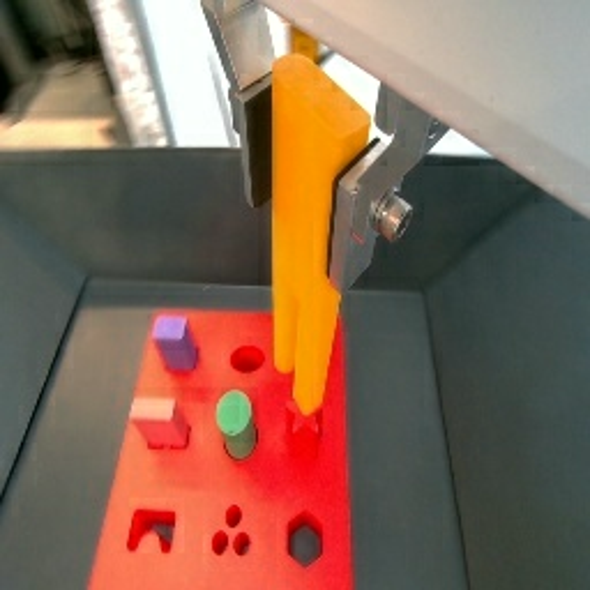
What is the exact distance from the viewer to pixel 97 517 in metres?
0.383

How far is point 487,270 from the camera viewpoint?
0.431 metres

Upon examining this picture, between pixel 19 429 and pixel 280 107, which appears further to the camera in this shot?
pixel 19 429

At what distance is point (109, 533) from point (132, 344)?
19.4 centimetres

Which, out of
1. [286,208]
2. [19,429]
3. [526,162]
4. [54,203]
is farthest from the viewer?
[54,203]

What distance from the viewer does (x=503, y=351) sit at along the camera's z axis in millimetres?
384

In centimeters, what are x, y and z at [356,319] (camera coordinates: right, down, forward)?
(9.2, 2.5, 48.9)

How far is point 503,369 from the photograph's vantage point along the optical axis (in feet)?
1.240

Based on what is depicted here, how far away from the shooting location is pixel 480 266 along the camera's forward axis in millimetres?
442

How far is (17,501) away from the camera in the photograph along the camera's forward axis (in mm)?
392

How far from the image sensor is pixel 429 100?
7.3 cm

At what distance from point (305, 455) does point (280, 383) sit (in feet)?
0.215

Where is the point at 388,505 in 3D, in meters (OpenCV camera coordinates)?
(0.107, 0.169, 0.381)

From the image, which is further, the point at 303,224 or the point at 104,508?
the point at 104,508

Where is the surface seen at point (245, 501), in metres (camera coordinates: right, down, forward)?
(-0.041, 0.147, 0.340)

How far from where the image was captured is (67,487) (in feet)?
1.306

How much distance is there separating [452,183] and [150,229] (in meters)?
0.384

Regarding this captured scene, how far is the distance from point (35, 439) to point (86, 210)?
0.721 ft

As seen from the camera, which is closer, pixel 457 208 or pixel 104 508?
pixel 104 508

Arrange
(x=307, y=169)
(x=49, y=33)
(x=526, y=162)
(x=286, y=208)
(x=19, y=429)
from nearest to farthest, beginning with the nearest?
(x=526, y=162), (x=307, y=169), (x=286, y=208), (x=19, y=429), (x=49, y=33)

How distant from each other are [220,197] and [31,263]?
27.3 cm

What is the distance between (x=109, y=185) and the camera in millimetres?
446

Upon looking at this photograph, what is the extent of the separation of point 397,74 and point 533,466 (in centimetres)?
36.0
